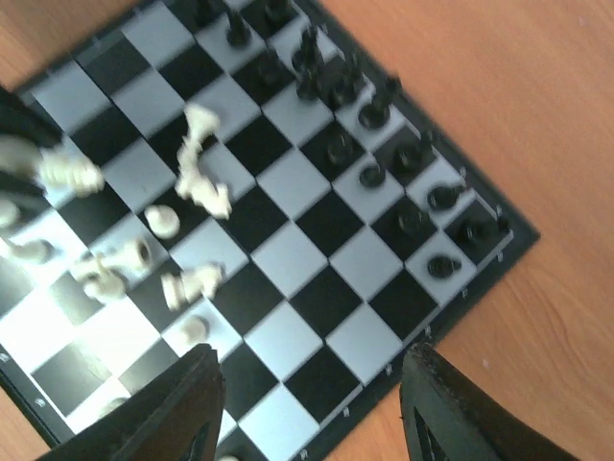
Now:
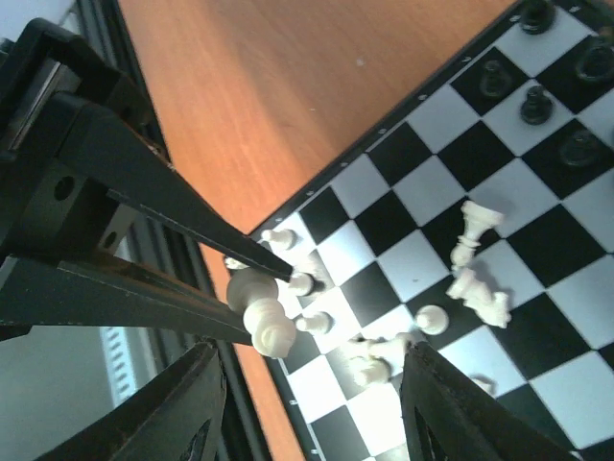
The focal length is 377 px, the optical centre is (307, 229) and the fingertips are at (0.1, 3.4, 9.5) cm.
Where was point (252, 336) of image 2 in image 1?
out of view
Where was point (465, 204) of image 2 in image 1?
[186, 104]
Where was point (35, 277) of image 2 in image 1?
out of view
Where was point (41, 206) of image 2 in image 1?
out of view
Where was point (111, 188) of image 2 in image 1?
out of view
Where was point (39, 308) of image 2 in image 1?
out of view
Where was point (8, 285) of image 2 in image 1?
out of view
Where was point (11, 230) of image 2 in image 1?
out of view
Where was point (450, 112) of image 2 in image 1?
[164, 28]
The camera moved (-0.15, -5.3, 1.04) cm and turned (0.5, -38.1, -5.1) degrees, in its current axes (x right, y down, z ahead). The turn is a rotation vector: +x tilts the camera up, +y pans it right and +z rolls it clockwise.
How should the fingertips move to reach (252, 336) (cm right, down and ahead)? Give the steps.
Same point in image 1: out of view, so can't triangulate
Depth by eye ≈ 11.1 cm
Right of the camera = (x - centre x) × depth / focal length = (252 - 307) × 11.1 / 377 = -1.6 cm
Down from the camera = (y - centre y) × depth / focal length = (336 - 229) × 11.1 / 377 = 3.2 cm
Offset = (right, down, depth) - fingertips = (-1.6, 3.2, 11.1) - (0.1, 3.4, 9.5) = (-1.7, -0.2, 1.6) cm
Is that point where the fingertips would close? maybe
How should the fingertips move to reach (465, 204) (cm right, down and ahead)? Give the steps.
Same point in image 1: (186, 104)
Lens distortion: small
Without the rotation = (186, 104) rotated by (-0.5, 38.1, 5.1) degrees = (458, 106)
Shift in y = 106 - 204 = -98 px
Pixels from centre = 106 - 229 = -123 px
Depth = (focal length × move down - pixels from centre × move ahead) / shift = (377 × (-5.3) - (-123) × 1.04) / (-98) = (-1998.1 - (-127.92)) / (-98) = -1870.18 / (-98) = 19.1 cm
Right of the camera = (x - centre x) × depth / focal length = (465 - 307) × 19.1 / 377 = 8.0 cm
Down from the camera = (y - centre y) × depth / focal length = (204 - 229) × 19.1 / 377 = -1.3 cm
Offset = (right, down, depth) - fingertips = (8.0, -1.3, 19.1) - (0.1, 3.4, 9.5) = (7.9, -4.7, 9.6) cm
Is that point where the fingertips would close? no
